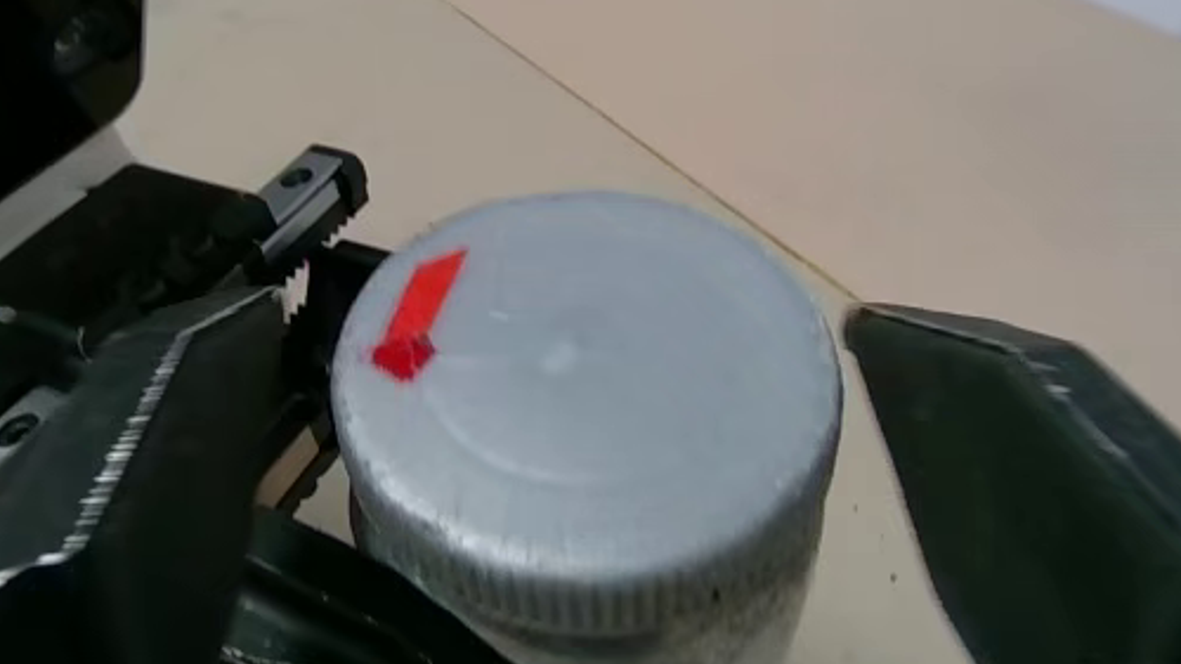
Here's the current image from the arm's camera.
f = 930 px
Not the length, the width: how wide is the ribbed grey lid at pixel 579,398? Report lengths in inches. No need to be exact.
2in
